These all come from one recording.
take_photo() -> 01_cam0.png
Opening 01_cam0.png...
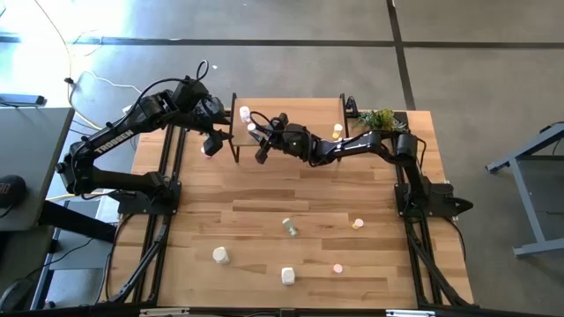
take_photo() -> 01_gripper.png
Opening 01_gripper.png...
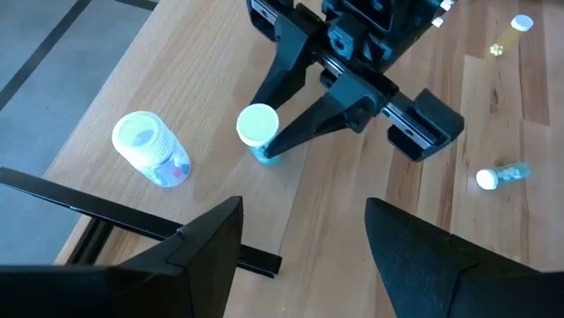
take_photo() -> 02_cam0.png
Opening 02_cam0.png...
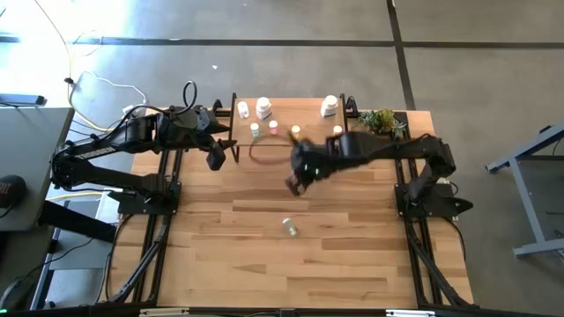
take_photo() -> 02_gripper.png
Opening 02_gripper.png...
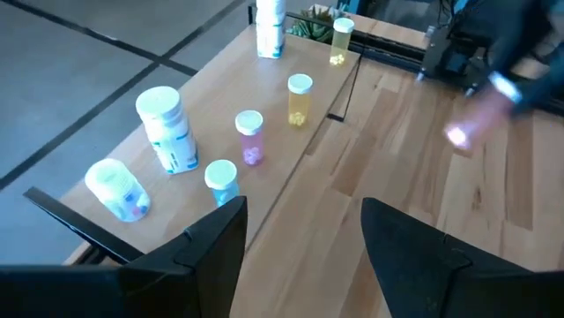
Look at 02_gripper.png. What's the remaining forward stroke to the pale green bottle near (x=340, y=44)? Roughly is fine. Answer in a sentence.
The along-axis distance from the fingertips to the pale green bottle near (x=340, y=44) works out to 334 mm.
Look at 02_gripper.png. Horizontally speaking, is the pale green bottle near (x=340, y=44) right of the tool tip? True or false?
true
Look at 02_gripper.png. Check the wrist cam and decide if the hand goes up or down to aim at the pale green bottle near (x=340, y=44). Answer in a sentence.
To point straight at the pale green bottle near (x=340, y=44), the robot's hand shifts in its camera picture up.
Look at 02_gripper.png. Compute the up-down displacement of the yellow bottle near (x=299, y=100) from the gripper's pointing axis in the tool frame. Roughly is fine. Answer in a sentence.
From the hand camera's perspective, the yellow bottle near (x=299, y=100) is offset from the gripper centerline by 11 mm up.
